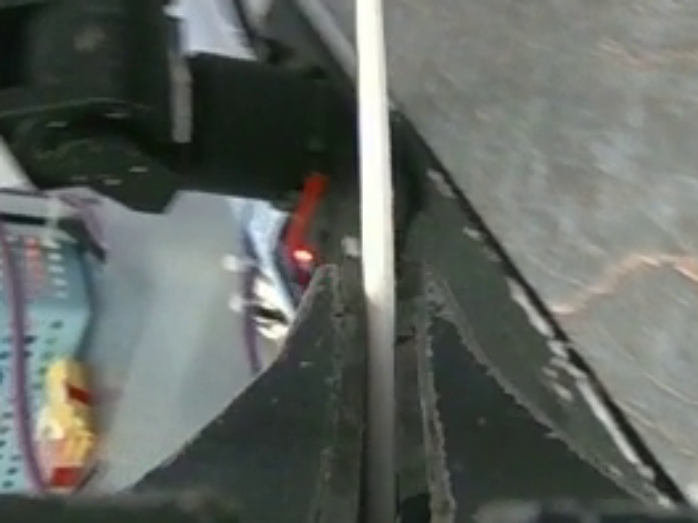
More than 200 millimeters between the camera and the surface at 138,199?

yes

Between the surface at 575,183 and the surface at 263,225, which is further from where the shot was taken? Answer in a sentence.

Depth comparison of the surface at 263,225 and the surface at 575,183: the farther is the surface at 263,225.

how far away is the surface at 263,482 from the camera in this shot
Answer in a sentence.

Seen from the camera, the surface at 263,482 lies at a depth of 82 millimeters.

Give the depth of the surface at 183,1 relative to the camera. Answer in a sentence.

From the viewpoint of this photo, the surface at 183,1 is 727 millimeters away.

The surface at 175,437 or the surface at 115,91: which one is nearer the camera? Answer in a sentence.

For the surface at 175,437 versus the surface at 115,91, closer to the camera is the surface at 115,91.

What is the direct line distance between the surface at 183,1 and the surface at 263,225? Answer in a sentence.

The actual distance between the surface at 183,1 and the surface at 263,225 is close to 217 millimeters.

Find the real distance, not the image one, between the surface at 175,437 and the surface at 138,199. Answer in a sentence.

The distance separating the surface at 175,437 and the surface at 138,199 is roughly 231 millimeters.

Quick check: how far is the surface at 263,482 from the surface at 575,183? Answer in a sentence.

From the surface at 263,482 to the surface at 575,183 it is 296 millimeters.

